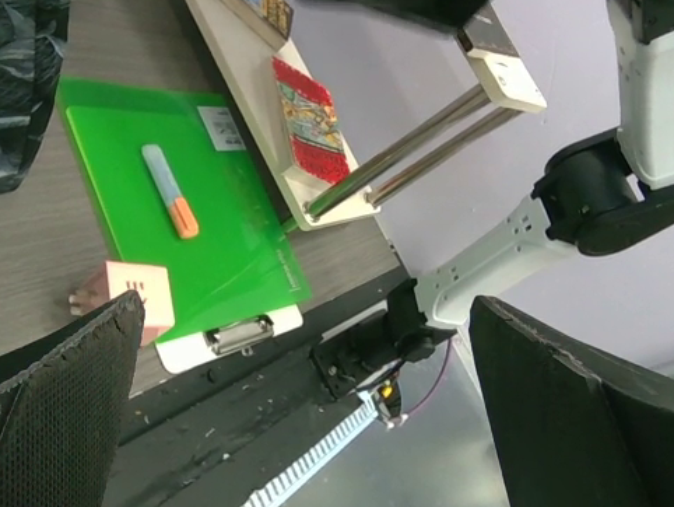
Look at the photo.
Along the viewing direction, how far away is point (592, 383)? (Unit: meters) 0.087
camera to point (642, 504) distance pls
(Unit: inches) 2.9
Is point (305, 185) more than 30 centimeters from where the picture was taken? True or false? true
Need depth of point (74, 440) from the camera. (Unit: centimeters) 10.2
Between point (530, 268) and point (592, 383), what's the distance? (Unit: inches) 19.5
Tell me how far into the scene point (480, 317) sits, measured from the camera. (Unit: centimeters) 14.0
